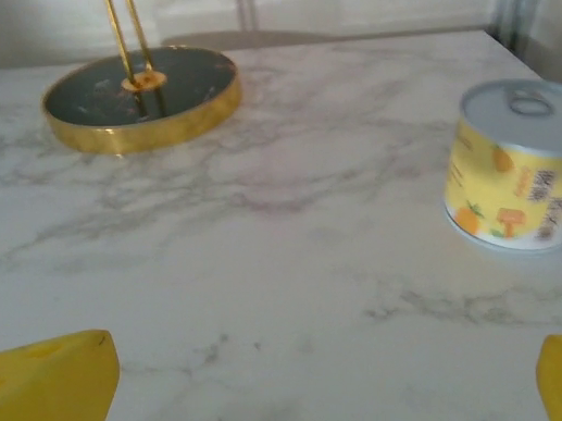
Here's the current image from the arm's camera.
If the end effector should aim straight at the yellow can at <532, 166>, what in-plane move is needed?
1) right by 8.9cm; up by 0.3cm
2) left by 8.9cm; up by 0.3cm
1
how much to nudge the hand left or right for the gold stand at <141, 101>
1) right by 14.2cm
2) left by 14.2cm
2
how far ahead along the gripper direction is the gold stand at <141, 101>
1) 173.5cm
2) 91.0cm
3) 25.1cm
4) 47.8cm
3
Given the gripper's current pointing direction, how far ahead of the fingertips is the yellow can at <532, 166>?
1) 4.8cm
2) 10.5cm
2
